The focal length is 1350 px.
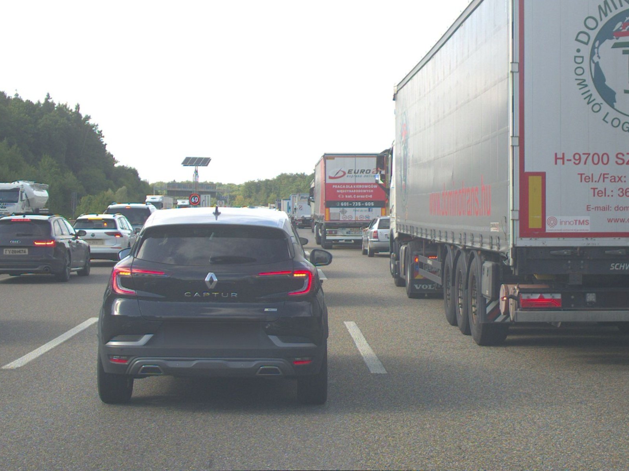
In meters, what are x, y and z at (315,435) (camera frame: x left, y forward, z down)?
(-0.01, 9.30, 1.38)

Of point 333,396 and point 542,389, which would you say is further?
point 542,389

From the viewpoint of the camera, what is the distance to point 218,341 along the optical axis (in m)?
9.94

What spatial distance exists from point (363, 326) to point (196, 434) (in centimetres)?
884

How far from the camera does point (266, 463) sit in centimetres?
831

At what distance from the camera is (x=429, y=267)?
2301 centimetres

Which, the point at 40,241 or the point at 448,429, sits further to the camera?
the point at 40,241

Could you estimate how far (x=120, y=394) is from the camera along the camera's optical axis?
1018 centimetres

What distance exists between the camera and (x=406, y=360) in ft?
46.0

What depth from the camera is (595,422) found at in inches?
395

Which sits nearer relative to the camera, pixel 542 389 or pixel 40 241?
pixel 542 389

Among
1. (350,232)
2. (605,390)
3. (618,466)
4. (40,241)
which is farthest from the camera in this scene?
(350,232)

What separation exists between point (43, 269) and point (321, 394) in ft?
60.3

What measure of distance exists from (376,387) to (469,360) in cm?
245

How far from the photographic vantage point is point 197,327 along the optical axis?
9907 millimetres

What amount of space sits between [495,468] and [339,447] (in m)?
1.16

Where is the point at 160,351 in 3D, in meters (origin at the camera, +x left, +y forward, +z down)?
(1.13, 9.90, 0.84)

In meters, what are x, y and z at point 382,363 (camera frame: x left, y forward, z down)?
(-0.69, 13.63, 1.29)

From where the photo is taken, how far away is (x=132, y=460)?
8.37 meters

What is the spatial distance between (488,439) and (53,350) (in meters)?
6.84

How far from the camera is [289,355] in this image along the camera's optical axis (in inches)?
390

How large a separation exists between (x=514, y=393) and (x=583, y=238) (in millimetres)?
1615

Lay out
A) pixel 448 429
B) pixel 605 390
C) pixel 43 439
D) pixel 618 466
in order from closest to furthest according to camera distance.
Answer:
1. pixel 618 466
2. pixel 43 439
3. pixel 448 429
4. pixel 605 390
